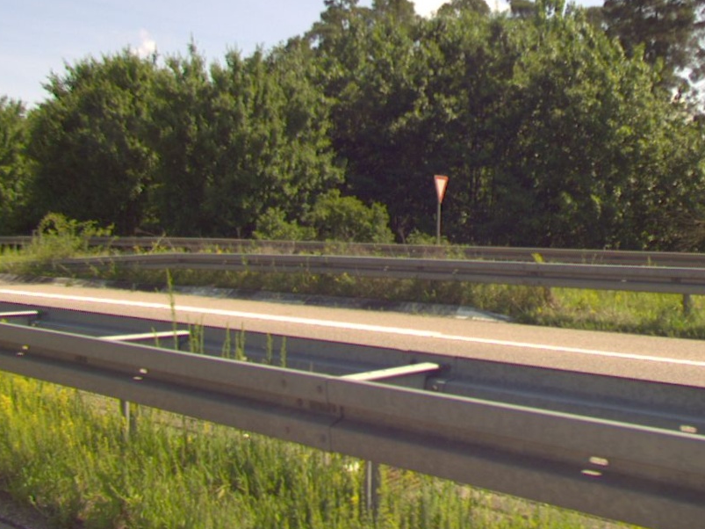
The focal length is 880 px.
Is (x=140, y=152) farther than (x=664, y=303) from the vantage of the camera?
Yes

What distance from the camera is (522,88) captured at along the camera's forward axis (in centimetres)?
3386

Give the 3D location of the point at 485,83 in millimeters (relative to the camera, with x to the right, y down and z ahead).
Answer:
(5790, -7610, 37284)

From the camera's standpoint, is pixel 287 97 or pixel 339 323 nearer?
pixel 339 323

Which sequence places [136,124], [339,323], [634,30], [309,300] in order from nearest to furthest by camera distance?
[339,323]
[309,300]
[136,124]
[634,30]

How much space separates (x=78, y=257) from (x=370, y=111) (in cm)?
2007

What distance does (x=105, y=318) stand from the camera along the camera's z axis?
43.3 ft

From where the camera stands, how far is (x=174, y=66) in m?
33.8

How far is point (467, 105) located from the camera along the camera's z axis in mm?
44113

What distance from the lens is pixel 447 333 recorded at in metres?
10.5

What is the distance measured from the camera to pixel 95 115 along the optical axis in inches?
1497

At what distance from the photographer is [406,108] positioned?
37.8 m

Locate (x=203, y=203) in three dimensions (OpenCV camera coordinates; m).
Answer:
(-5.87, -2.39, 35.33)

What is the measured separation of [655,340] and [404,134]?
2720cm

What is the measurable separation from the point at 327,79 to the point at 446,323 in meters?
31.5

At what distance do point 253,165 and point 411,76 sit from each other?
370 inches

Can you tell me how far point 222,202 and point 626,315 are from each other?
2433 centimetres

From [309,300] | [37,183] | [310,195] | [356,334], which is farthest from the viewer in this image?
[37,183]

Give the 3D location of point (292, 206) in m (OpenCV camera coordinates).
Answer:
(-2.29, -2.24, 34.36)

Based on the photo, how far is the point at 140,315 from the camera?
13264mm

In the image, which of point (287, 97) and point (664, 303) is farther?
point (287, 97)

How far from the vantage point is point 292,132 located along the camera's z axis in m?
34.6

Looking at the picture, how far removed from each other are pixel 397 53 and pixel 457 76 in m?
3.21
